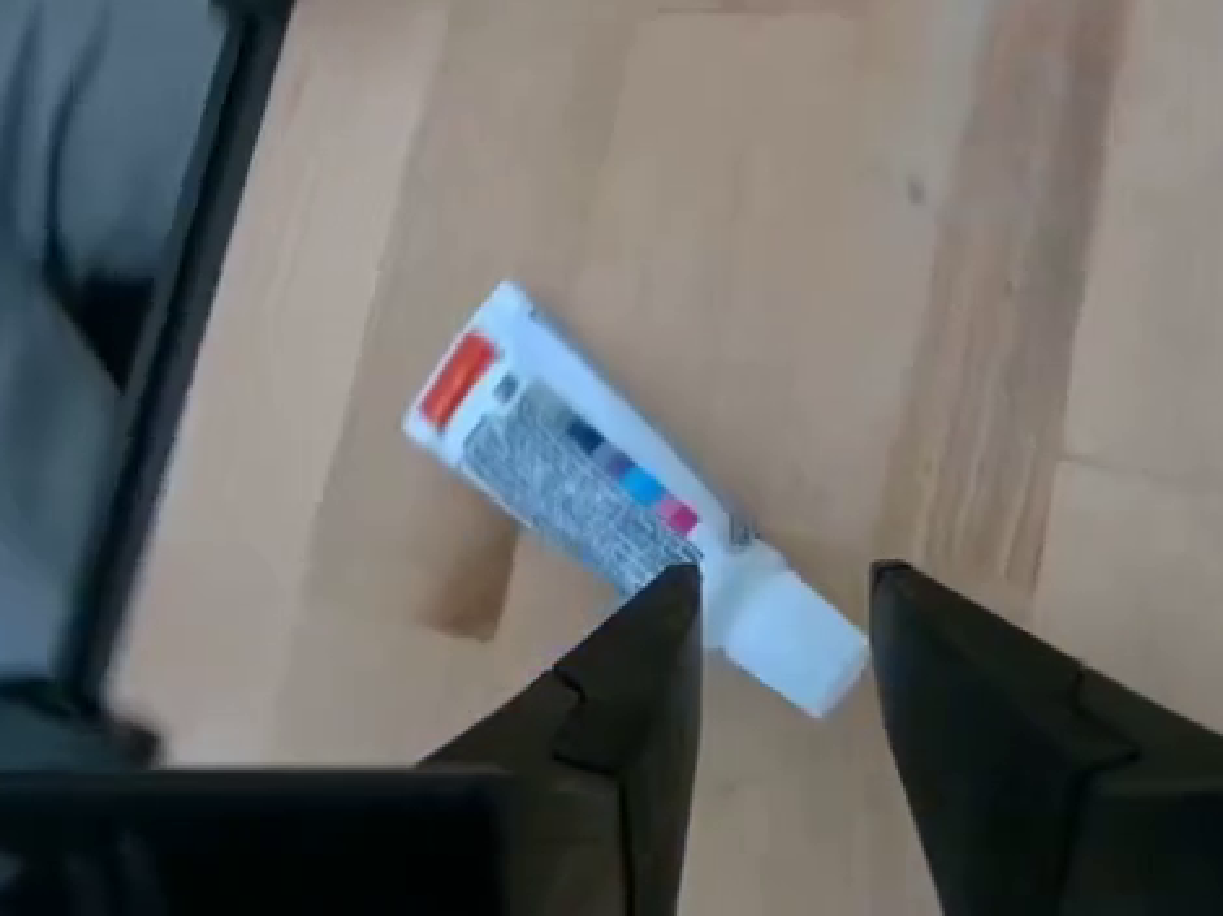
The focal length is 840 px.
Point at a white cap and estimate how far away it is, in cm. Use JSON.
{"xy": [797, 646], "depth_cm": 13.2}
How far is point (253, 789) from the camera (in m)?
0.035
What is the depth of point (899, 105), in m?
0.155
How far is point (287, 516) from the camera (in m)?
0.180
